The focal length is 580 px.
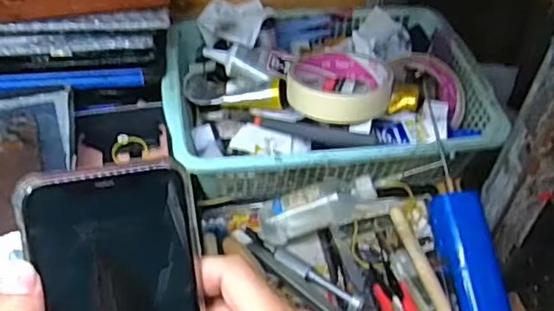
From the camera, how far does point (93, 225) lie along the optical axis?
0.264 metres

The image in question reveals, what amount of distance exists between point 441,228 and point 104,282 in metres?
0.245

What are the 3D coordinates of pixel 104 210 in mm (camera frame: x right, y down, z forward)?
(-80, 25, 265)

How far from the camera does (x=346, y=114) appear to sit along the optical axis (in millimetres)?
458

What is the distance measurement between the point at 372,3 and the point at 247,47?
13.6 cm

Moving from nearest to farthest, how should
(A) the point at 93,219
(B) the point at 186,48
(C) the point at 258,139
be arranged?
(A) the point at 93,219
(C) the point at 258,139
(B) the point at 186,48

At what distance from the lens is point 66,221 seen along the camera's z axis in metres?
0.259

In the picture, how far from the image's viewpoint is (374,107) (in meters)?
0.456

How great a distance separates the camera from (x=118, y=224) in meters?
0.268

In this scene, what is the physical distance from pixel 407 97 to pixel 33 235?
378mm

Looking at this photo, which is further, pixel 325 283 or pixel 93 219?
pixel 325 283

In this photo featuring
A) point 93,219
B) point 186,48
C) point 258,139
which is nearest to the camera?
point 93,219

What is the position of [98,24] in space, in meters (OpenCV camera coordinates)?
(-0.136, -0.100, 0.439)

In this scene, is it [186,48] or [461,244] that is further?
[186,48]

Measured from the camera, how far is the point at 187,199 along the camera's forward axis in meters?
0.277

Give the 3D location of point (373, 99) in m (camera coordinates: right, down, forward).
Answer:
(0.074, -0.043, 0.453)

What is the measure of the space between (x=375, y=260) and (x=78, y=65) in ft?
0.934

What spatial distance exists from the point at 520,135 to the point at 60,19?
33.1 centimetres

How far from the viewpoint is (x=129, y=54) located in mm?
474

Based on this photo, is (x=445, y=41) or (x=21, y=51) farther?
(x=445, y=41)

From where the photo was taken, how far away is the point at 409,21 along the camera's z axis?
57.3 cm

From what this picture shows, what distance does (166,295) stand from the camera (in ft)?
0.904

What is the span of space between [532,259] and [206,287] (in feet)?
1.638
